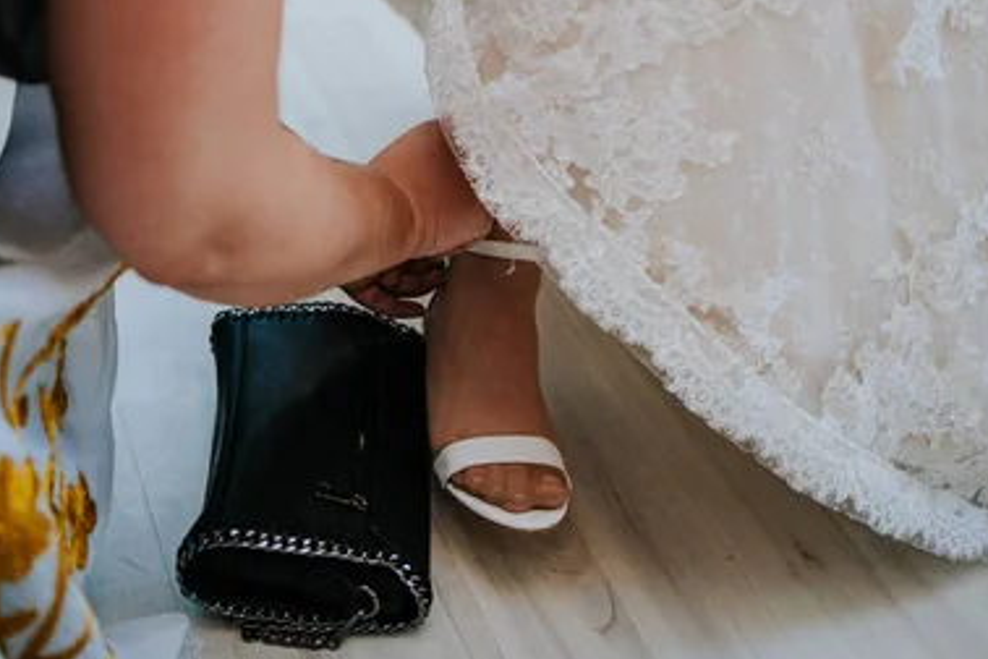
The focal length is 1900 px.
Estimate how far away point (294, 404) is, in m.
1.226
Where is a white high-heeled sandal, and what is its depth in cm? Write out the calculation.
Pixel: (503, 445)
Opposite edges: (500, 241), (508, 529)
Span in the image = √((508 - 500)² + (529 - 241)²) = 288 px
Actual span ≈ 18.7 cm
Depth = focal length × actual span / span in the image = 1900 × 18.7 / 288 = 123.4 cm
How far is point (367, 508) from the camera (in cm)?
116.8
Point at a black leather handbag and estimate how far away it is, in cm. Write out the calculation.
Pixel: (314, 479)
Opposite edges: (307, 647), (322, 304)
Span in the image = √((322 - 307)² + (647 - 304)²) = 343 px
Actual span ≈ 21.3 cm
Depth = focal length × actual span / span in the image = 1900 × 21.3 / 343 = 118.0 cm
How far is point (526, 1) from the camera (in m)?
1.065
